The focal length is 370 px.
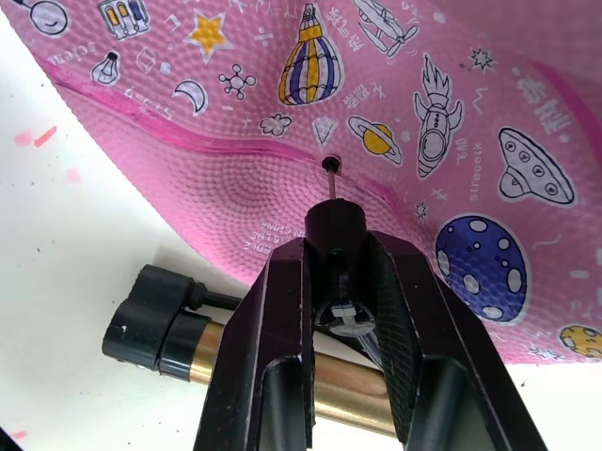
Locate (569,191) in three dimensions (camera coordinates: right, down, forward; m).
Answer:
(0.051, -0.006, 0.069)

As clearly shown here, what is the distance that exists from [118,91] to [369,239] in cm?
7.1

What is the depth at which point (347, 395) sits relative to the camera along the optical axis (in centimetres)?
16.4

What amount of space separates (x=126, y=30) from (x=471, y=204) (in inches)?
3.48

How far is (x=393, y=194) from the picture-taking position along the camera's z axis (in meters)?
0.114

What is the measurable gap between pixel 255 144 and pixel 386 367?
6.9 cm

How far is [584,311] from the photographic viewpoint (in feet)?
0.235

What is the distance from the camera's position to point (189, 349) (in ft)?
0.516

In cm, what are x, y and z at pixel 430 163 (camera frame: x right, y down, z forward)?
(3.4, -1.6, 9.8)

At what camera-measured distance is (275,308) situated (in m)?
0.067

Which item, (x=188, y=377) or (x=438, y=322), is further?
(x=188, y=377)

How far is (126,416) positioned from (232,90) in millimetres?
185

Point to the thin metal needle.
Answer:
[331,183]

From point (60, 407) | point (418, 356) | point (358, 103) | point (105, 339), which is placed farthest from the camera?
point (60, 407)

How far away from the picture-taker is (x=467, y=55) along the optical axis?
0.079 m

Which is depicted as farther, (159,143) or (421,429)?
(159,143)

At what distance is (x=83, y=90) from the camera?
84 millimetres

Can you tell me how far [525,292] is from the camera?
0.260ft
